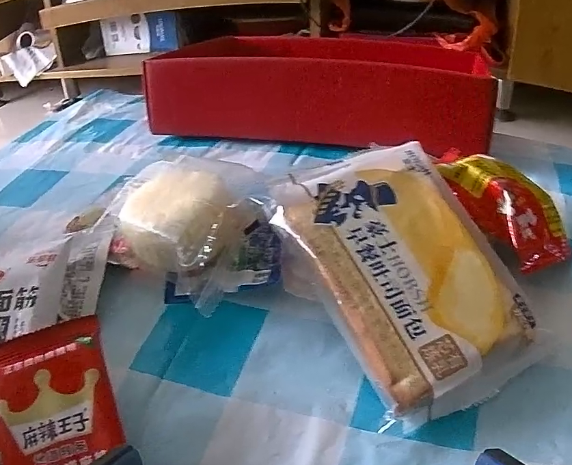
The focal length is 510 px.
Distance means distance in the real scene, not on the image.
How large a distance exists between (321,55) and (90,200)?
289mm

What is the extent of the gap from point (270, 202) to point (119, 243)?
3.97 inches

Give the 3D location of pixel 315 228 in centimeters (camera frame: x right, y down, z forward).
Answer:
(1.3, -0.2, 23.7)

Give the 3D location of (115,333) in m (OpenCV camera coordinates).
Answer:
(-0.091, 0.051, 0.259)

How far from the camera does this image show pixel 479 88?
34.7 centimetres

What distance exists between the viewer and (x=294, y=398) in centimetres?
22.1

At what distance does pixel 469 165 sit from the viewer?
274 millimetres

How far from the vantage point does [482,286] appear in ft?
0.738

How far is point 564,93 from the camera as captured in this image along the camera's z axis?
1.212 m

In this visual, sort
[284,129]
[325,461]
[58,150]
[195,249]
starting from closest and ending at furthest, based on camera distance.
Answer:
[325,461]
[195,249]
[284,129]
[58,150]

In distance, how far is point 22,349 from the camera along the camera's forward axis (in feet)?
0.687

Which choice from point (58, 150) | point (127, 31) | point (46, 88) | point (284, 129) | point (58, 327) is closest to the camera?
point (58, 327)

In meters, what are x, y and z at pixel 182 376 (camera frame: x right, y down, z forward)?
(-0.050, 0.067, 0.234)

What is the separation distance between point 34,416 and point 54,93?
1504 mm

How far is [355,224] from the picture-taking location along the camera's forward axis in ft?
0.790

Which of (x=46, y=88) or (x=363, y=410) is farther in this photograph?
(x=46, y=88)

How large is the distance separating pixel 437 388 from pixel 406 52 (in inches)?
15.56

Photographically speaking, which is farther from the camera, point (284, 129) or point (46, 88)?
point (46, 88)

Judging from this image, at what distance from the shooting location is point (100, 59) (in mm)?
1265

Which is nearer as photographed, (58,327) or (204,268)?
(58,327)

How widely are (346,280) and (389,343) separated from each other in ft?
0.113

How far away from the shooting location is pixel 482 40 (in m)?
0.946

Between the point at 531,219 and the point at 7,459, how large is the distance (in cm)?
28.2
